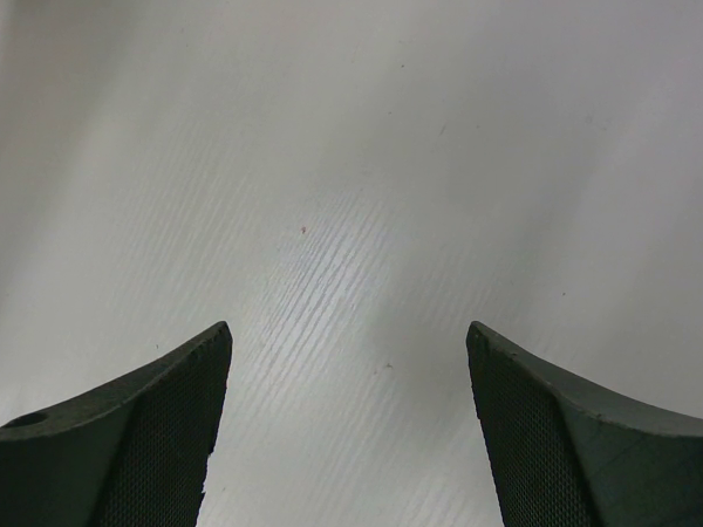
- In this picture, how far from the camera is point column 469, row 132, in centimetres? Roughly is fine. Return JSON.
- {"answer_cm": 22}
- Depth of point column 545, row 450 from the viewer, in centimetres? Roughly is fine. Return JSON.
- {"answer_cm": 9}
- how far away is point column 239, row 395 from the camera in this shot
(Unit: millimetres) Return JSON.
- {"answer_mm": 246}
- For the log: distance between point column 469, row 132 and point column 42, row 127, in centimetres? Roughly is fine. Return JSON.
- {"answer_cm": 26}
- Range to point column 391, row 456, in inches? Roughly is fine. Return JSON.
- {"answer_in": 9}
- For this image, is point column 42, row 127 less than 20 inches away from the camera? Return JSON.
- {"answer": true}
